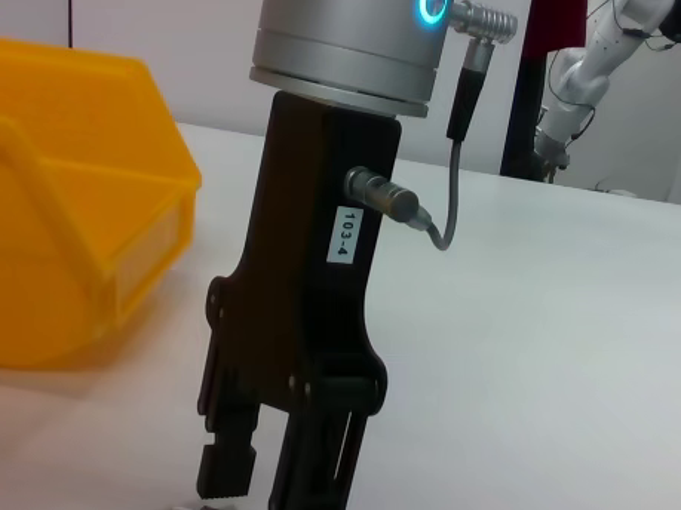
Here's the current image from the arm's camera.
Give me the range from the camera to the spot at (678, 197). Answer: 81.5 inches
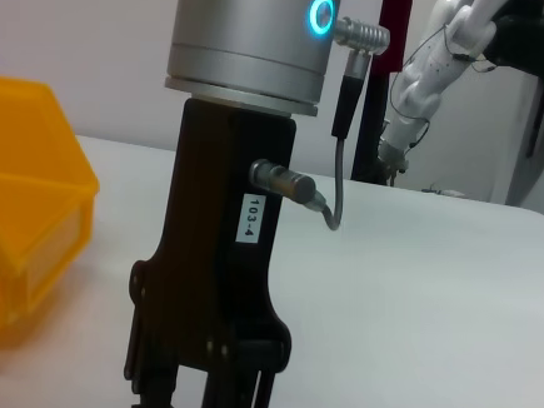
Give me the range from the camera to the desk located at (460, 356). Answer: 18.5 inches
